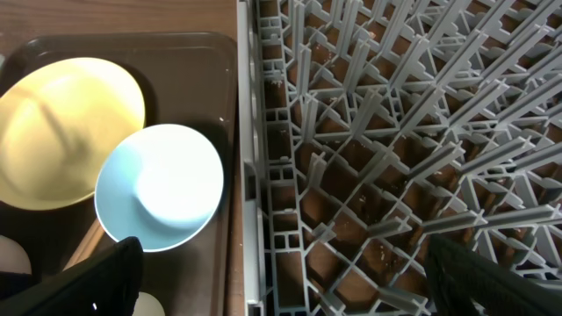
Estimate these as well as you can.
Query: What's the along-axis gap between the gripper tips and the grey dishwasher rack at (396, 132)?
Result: Roughly 0.218 m.
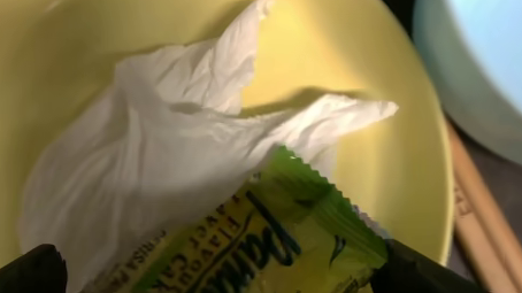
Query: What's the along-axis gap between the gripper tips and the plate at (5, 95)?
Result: Roughly 0.072 m.
